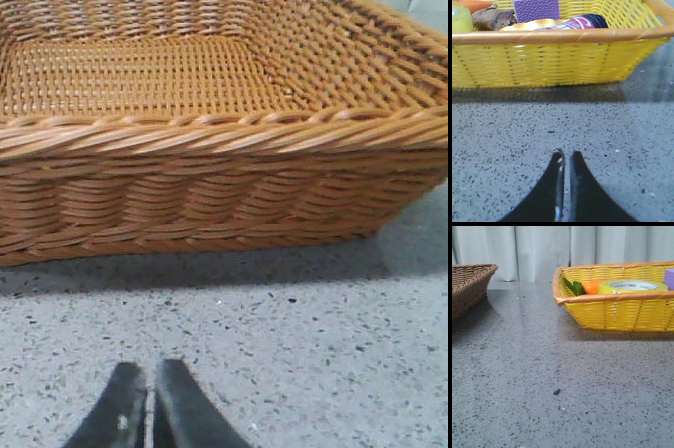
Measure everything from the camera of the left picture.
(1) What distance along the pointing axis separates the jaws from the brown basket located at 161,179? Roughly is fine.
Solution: around 9 centimetres
